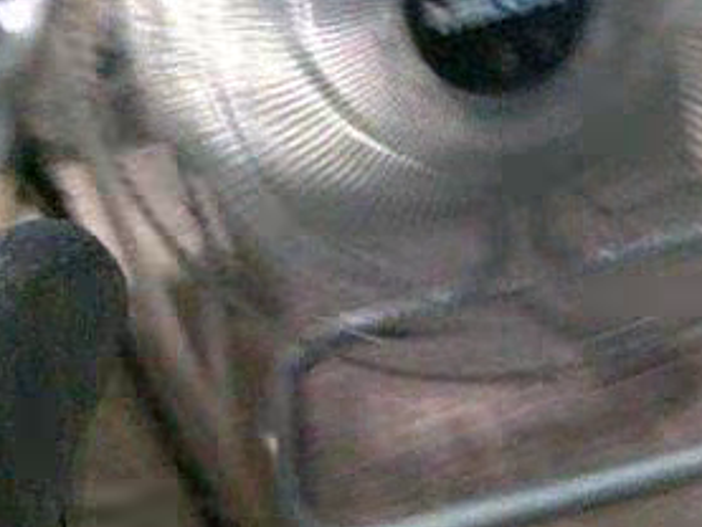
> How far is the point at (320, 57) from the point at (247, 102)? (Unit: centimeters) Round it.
4 cm.
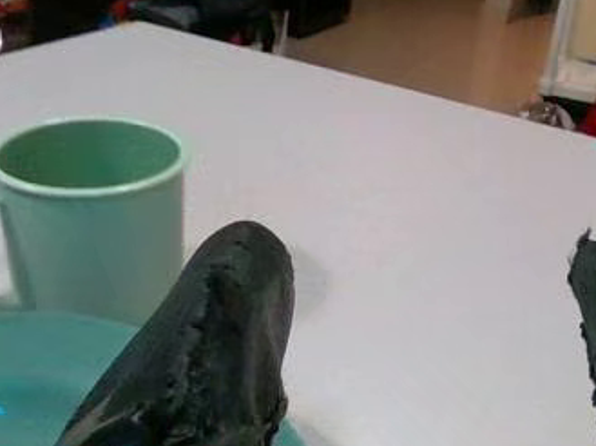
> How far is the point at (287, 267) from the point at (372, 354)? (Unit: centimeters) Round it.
25 cm.
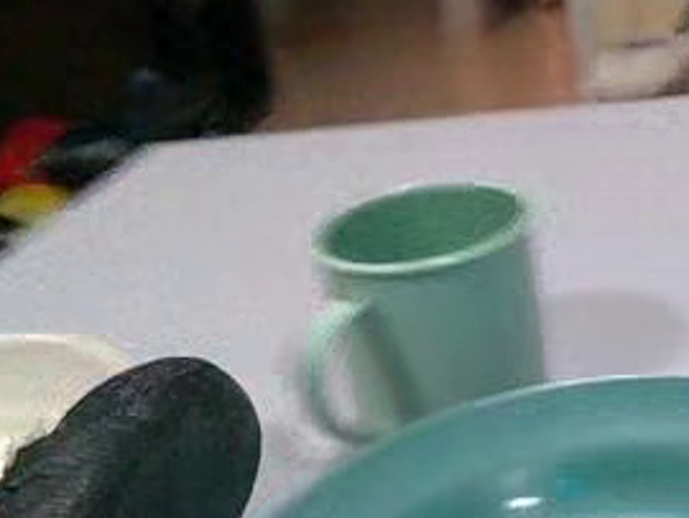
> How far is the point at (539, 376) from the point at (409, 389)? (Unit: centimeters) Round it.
5 cm.
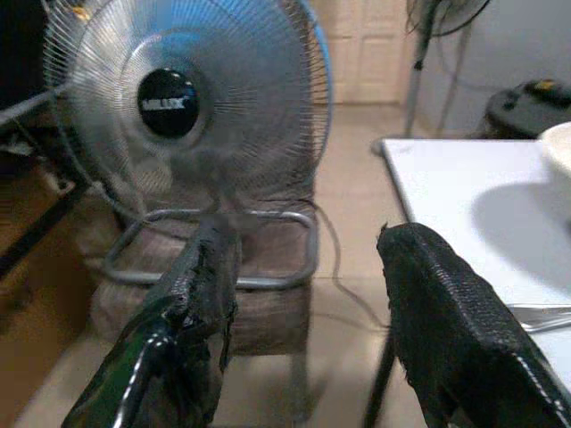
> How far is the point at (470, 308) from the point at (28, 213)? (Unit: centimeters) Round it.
95 cm.
